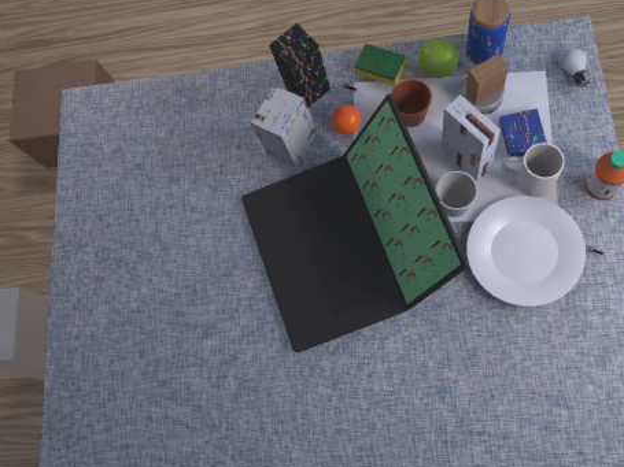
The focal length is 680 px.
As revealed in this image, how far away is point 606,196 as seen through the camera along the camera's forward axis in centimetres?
124.9

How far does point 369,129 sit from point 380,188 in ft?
0.37

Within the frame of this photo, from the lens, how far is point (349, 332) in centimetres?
126.7

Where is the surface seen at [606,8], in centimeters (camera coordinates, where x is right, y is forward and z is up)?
(101.6, 233.4, 77.5)

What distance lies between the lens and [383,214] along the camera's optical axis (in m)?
1.27

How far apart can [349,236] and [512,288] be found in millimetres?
317

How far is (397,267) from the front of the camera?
126.4 cm

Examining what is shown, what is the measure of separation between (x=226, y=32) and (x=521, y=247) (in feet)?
5.47

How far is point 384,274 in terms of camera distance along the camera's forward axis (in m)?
1.29

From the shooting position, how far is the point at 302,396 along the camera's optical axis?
49.53 inches

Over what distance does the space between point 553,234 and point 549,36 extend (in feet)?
1.39

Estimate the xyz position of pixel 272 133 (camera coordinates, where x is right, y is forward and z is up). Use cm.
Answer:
(-7.3, 125.2, 18.5)

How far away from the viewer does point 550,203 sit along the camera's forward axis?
4.159ft

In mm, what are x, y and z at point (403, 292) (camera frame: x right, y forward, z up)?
(170, 1258, -109)

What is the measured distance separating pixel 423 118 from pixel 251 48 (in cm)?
133.5

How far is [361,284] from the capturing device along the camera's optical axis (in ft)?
4.22

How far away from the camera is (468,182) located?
4.139 ft
